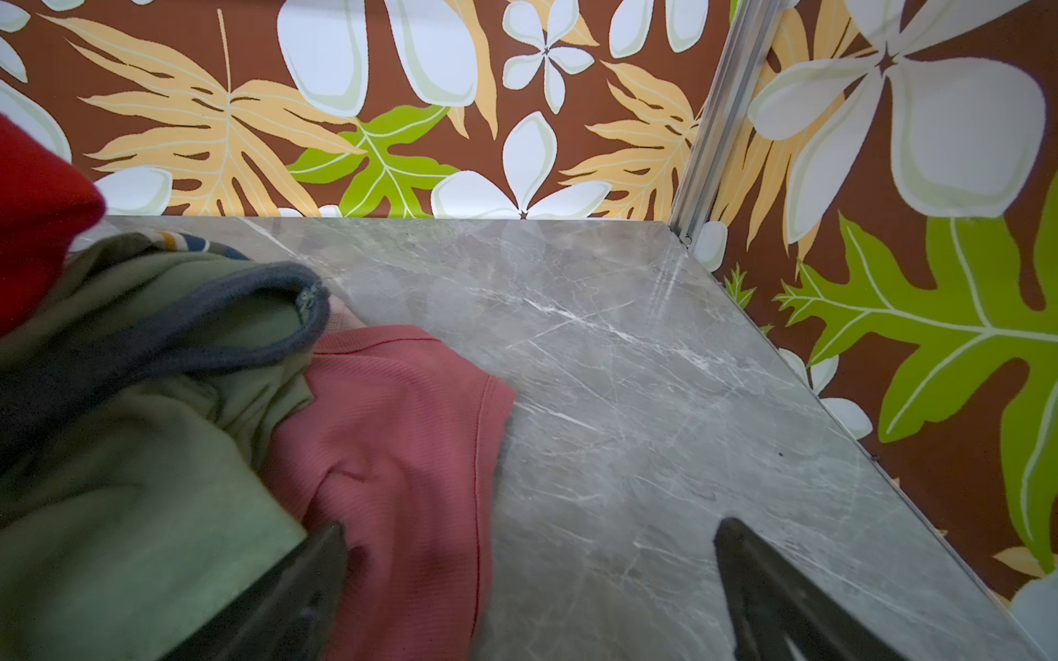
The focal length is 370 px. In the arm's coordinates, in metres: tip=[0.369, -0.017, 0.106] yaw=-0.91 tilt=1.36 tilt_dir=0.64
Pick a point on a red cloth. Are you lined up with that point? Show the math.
Red cloth: at (380, 460)
Spot straight below the gripper: (508, 653)
Offset right in the image ≈ -0.055 m
Offset up in the image ≈ 0.044 m
Image right, in the arm's axes = (cos(yaw), sin(yaw)) = (cos(-0.91), sin(-0.91)) = (0.614, -0.790)
Image up, in the arm's axes = (-sin(yaw), cos(yaw)) = (0.790, 0.614)
Move = offset right × image right + offset up × image up = -0.055 × (0.614, -0.790) + 0.044 × (0.790, 0.614) = (0.001, 0.070) m
New position = tip + move = (0.369, -0.017) + (0.001, 0.070) = (0.370, 0.053) m
Length of the move = √(0.001² + 0.070²) = 0.070 m
Lined up (within 0.02 m)? 0.070 ≥ 0.02, so no
